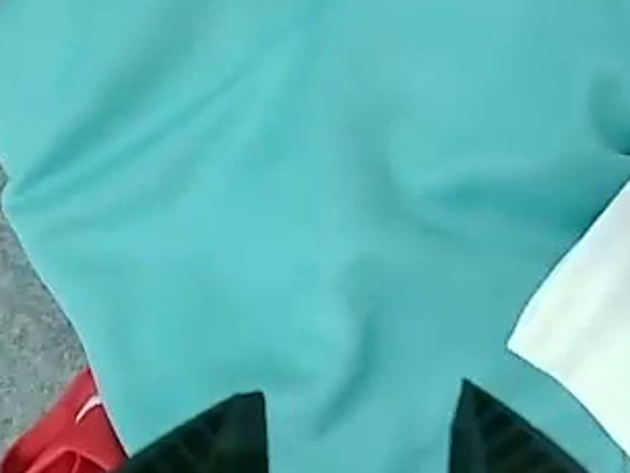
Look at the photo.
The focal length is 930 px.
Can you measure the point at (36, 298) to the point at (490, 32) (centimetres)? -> The vector from the point at (36, 298) to the point at (490, 32) has a length of 16.4 centimetres.
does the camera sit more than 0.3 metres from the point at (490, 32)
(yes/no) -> no
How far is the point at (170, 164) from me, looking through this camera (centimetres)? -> The point at (170, 164) sits 26.0 centimetres from the camera.
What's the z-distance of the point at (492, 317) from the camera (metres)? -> The range from the camera to the point at (492, 317) is 0.243 metres.
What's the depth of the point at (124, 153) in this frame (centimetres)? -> The camera sees the point at (124, 153) at a depth of 26.3 centimetres.
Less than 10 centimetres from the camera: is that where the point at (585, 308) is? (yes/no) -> no
